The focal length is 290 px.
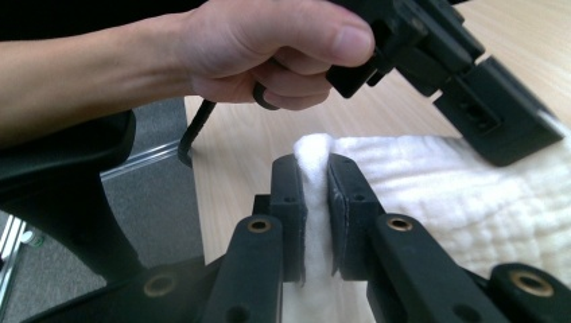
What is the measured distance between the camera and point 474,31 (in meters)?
0.361

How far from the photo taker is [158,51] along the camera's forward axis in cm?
18.2

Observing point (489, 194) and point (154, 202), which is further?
point (154, 202)

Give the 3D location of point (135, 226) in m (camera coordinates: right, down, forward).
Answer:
(-0.534, 0.235, 1.040)

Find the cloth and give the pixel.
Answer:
(432, 195)

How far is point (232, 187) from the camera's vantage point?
25.9 centimetres

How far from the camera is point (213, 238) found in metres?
0.229

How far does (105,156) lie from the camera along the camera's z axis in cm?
24.8

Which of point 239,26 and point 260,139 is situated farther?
point 260,139

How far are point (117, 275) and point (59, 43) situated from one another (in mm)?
328

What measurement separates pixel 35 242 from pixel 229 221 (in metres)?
1.206

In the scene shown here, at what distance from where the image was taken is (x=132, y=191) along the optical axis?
3.757ft

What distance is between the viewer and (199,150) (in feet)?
0.973

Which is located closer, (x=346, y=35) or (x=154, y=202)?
(x=346, y=35)

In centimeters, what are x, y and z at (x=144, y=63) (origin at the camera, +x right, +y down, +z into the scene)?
(-9.1, -6.3, 18.9)

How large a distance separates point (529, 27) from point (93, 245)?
595mm

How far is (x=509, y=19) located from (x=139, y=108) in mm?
1542

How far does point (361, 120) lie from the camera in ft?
0.946
